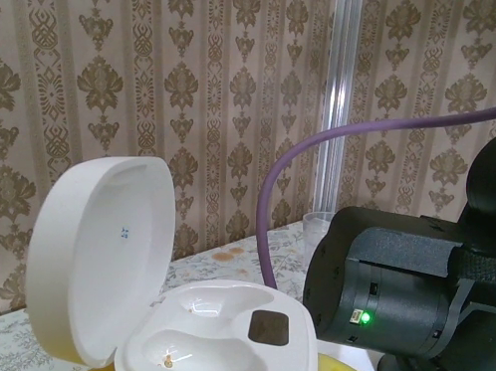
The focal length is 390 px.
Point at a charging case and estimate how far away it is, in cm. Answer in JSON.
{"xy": [214, 357], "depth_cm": 7.5}
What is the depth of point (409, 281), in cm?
18.3
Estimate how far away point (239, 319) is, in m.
0.086
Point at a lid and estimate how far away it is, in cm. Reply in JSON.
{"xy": [102, 243], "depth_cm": 8.2}
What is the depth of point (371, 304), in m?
0.180
